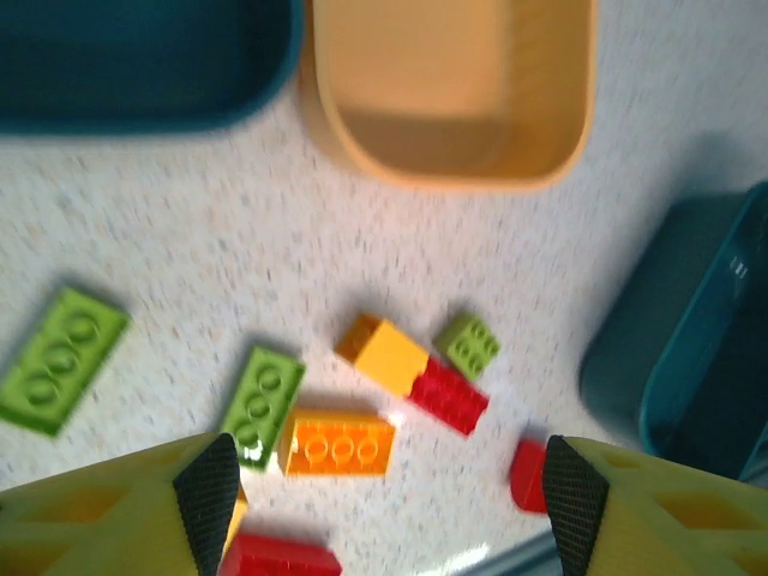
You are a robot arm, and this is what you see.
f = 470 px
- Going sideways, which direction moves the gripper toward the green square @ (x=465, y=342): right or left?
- right
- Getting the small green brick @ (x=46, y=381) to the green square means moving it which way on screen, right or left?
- right
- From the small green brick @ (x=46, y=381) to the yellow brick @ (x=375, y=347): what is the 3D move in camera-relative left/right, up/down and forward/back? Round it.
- 15 cm right / 1 cm up / 5 cm forward
